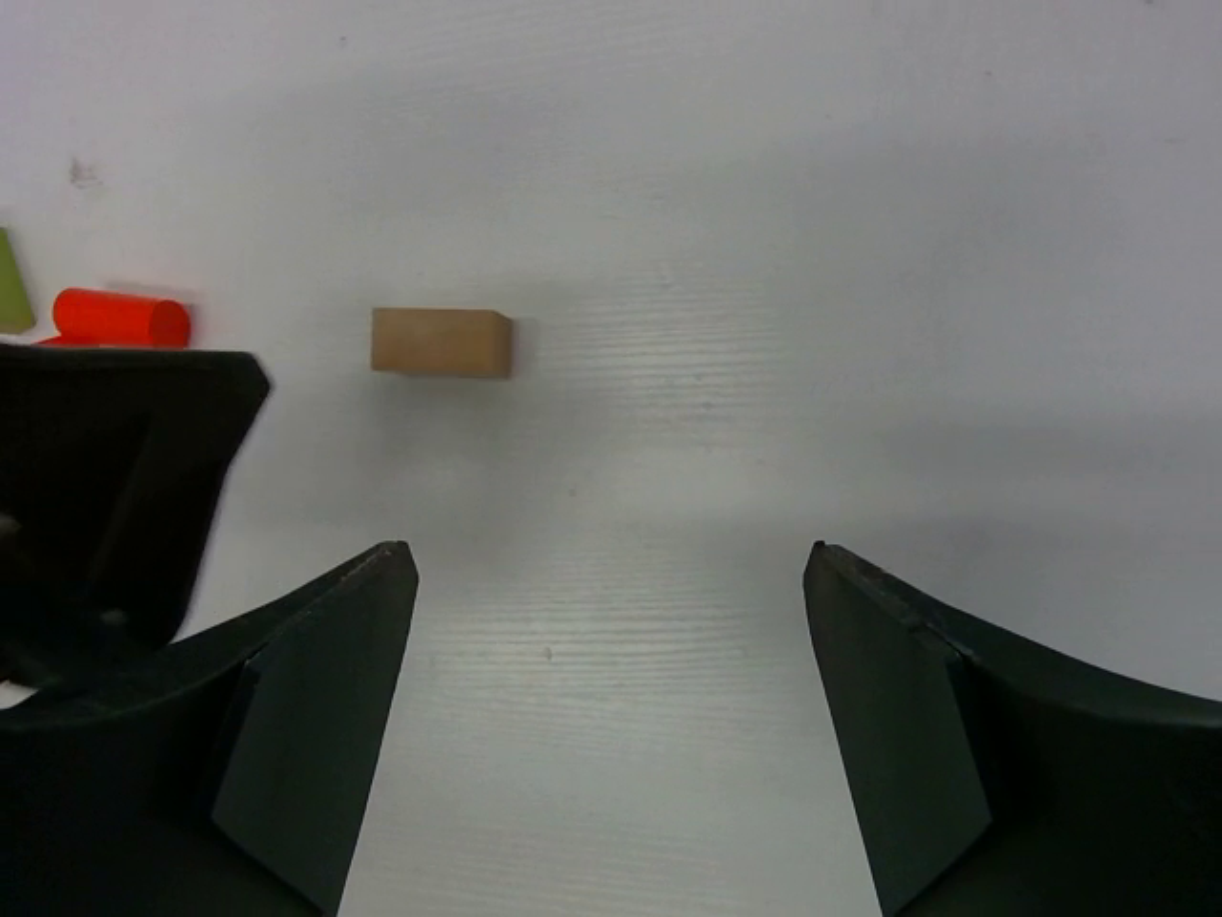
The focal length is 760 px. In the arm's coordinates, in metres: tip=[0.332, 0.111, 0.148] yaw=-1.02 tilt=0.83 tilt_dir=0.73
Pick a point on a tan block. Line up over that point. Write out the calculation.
Tan block: pixel (422, 342)
Going straight down, the gripper lands at: (684, 493)
Gap right in the picture ≈ -0.098 m
Gap up in the picture ≈ 0.059 m
Picture right, in the arm's axes = (cos(yaw), sin(yaw)) = (cos(-1.02), sin(-1.02)) = (0.523, -0.852)
Picture up, in the arm's axes = (-sin(yaw), cos(yaw)) = (0.852, 0.523)
Move = gap right × picture right + gap up × picture up = -0.098 × (0.523, -0.852) + 0.059 × (0.852, 0.523) = (-0.001, 0.114) m
Target = tip + move = (0.332, 0.111) + (-0.001, 0.114) = (0.331, 0.225) m
Length of the move = √((-0.001)² + 0.114²) = 0.114 m
Lined up to begin with (within 0.02 m)? 0.114 ≥ 0.02, so no
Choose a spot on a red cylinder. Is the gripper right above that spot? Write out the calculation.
Red cylinder: pixel (121, 319)
Going straight down, the gripper lands at: (684, 493)
Gap right in the picture ≈ -0.234 m
Gap up in the picture ≈ 0.072 m
Picture right, in the arm's axes = (cos(yaw), sin(yaw)) = (cos(-1.02), sin(-1.02)) = (0.523, -0.852)
Picture up, in the arm's axes = (-sin(yaw), cos(yaw)) = (0.852, 0.523)
Move = gap right × picture right + gap up × picture up = -0.234 × (0.523, -0.852) + 0.072 × (0.852, 0.523) = (-0.061, 0.237) m
Target = tip + move = (0.332, 0.111) + (-0.061, 0.237) = (0.271, 0.348) m
Length of the move = √((-0.061)² + 0.237²) = 0.245 m
Lined up (within 0.02 m)? 0.245 ≥ 0.02, so no
